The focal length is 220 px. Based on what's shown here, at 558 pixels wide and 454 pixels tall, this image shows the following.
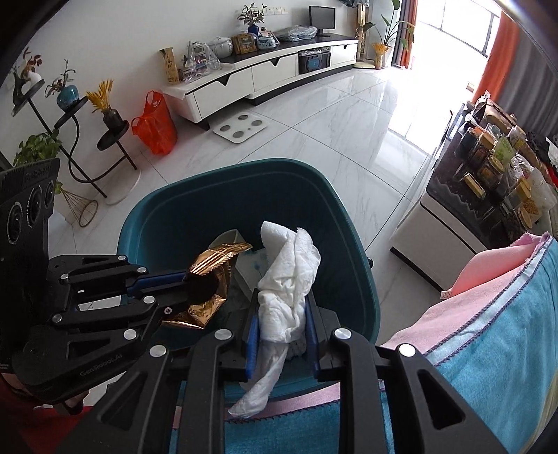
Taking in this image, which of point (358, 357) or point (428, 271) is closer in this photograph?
point (358, 357)

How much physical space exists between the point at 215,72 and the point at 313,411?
158.4 cm

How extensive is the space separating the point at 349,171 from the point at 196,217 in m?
1.036

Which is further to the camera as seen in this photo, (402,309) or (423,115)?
(423,115)

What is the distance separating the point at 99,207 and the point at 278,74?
165.5 cm

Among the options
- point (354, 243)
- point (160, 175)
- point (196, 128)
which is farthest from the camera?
point (196, 128)

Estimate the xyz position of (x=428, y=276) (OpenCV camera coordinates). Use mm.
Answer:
(601, 142, 713)

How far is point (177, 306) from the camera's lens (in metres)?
0.115

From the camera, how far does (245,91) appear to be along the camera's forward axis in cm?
124.1

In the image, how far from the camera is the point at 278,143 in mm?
1186

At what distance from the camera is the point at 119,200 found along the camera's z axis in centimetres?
105.0

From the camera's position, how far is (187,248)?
9.15 inches

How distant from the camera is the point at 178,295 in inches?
4.78

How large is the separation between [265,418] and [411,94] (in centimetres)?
280.0

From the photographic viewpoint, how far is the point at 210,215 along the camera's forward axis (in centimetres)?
22.2

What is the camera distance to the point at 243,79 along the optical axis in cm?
115.2

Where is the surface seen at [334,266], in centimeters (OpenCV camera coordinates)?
(4.8, 2.2, 18.8)
